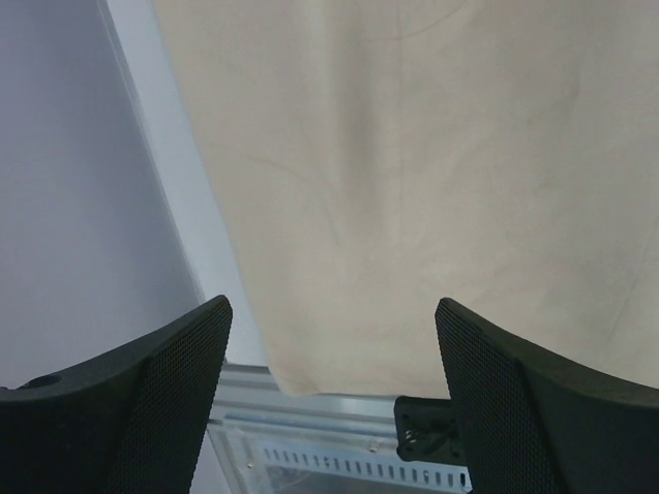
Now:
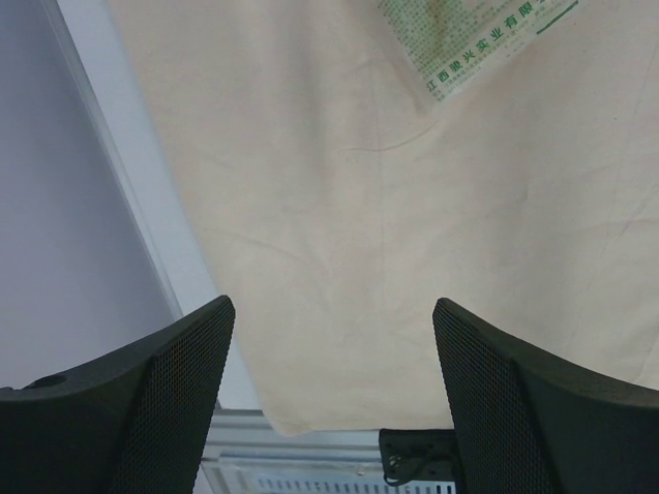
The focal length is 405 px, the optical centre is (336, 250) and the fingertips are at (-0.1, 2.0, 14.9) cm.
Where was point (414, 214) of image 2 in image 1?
[439, 122]
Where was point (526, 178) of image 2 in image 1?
[578, 68]
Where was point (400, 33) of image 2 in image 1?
out of view
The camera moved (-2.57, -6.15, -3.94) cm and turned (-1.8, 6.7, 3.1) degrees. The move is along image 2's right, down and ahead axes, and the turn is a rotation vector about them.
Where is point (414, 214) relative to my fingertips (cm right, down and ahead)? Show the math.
In image 1: (439, 122)
Lens distortion: small
With the camera's turn undone = (439, 122) rotated by (1.8, -6.7, -3.1) degrees = (383, 107)
Shift in y = 107 − 214 = -107 px
Pixels from centre = 107 − 250 = -143 px
Depth = (focal length × move down − pixels from centre × move ahead) / shift = (405 × (-6.15) − (-143) × (-3.94)) / (-107) = (-2490.75 − 563.42) / (-107) = -3054.17 / (-107) = 28.5 cm
Right of the camera = (x − centre x) × depth / focal length = (414 − 336) × 28.5 / 405 = 5.5 cm
Down from the camera = (y − centre y) × depth / focal length = (214 − 250) × 28.5 / 405 = -2.5 cm
From the fingertips = (right, down, depth) − fingertips = (5.5, -2.5, 28.5) − (-0.1, 2.0, 14.9) = (5.6, -4.5, 13.6) cm
Between the fingers? no
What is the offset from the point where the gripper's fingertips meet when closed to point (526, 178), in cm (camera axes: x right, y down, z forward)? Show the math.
In image 1: (578, 68)
Lens distortion: small
With the camera's turn undone = (578, 68) rotated by (1.8, -6.7, -3.1) degrees = (511, 53)
Shift in y = 53 − 178 = -125 px
Pixels from centre = 53 − 250 = -197 px
Depth = (focal length × move down − pixels from centre × move ahead) / shift = (405 × (-6.15) − (-197) × (-3.94)) / (-125) = (-2490.75 − 776.18) / (-125) = -3266.93 / (-125) = 26.1 cm
Right of the camera ≈ 12.4 cm
Down from the camera ≈ -4.8 cm
From the fingertips = (right, down, depth) − fingertips = (12.4, -4.8, 26.1) − (-0.1, 2.0, 14.9) = (12.5, -6.8, 11.2) cm
Between the fingers? no
